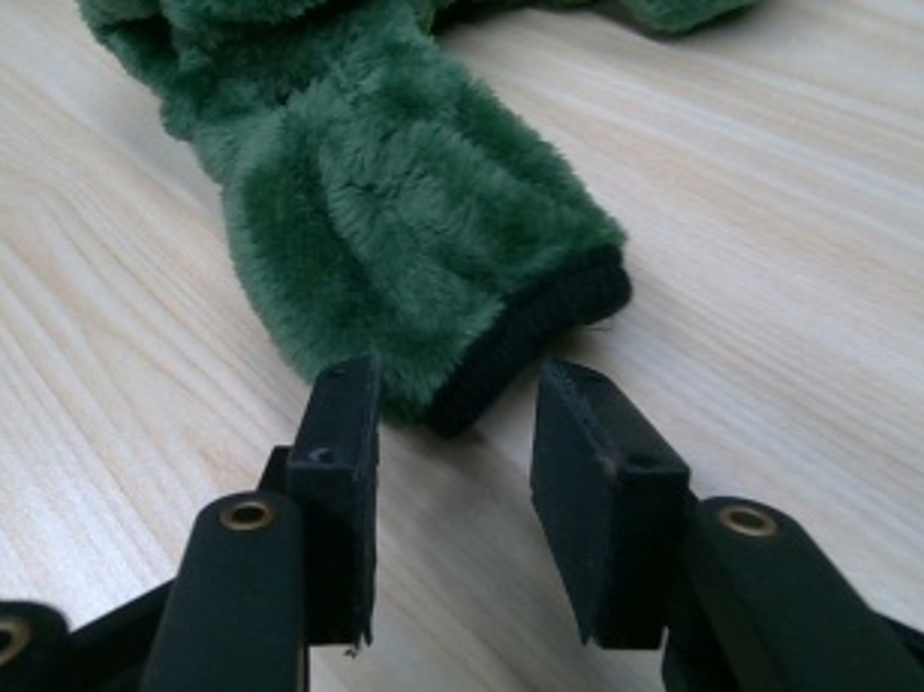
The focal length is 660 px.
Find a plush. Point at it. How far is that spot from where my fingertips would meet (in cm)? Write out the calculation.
Where the fingertips would meet: pixel (445, 399), depth ≈ 11.2 cm
Plush: pixel (428, 242), depth ≈ 12.7 cm
Ahead = object depth - fingertip depth = 12.7 - 11.2 = 1.5 cm
Right of the fingertips ≈ -0.2 cm
Down from the fingertips ≈ -2.9 cm
Distance = √(ahead² + right² + down²) = √(1.5² + (-0.2)² + (-2.9)²) = 3.3 cm
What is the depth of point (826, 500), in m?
0.112
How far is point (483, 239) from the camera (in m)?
0.113
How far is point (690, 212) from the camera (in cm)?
14.5
